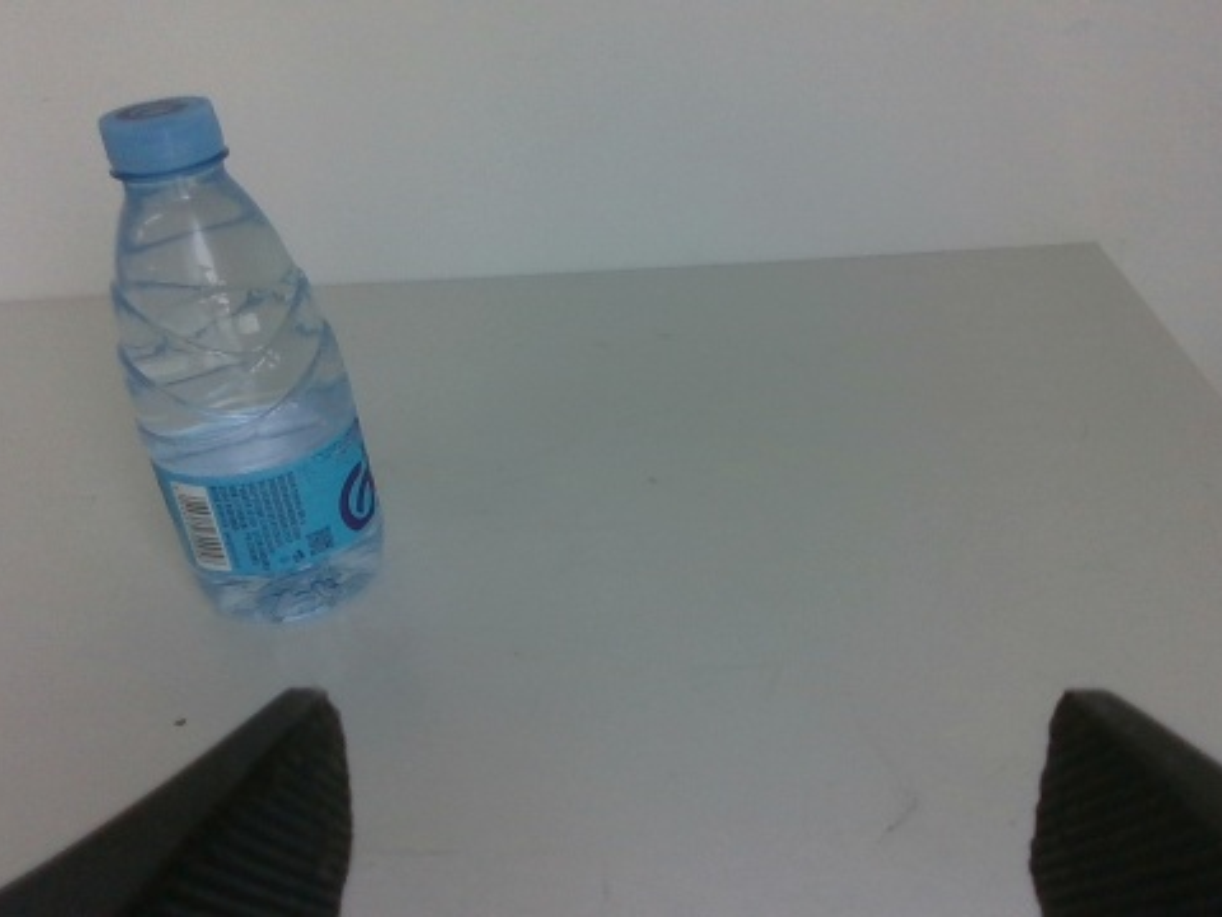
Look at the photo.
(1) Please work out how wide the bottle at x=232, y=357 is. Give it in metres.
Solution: 0.06 metres
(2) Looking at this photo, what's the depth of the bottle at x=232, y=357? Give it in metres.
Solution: 0.34 metres
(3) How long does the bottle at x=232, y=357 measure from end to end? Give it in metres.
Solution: 0.17 metres
